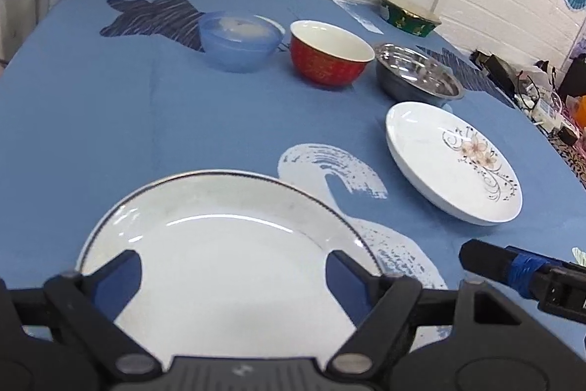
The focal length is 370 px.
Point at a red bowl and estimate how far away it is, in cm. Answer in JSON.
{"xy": [329, 55], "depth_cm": 38.6}
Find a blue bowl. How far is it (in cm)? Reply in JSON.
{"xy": [227, 50], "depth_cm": 39.1}
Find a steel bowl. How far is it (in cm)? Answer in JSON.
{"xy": [425, 77], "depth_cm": 48.3}
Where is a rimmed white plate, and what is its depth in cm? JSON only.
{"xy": [452, 164], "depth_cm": 37.5}
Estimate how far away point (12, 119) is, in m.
0.287
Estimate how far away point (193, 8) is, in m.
0.558
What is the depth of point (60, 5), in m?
0.491
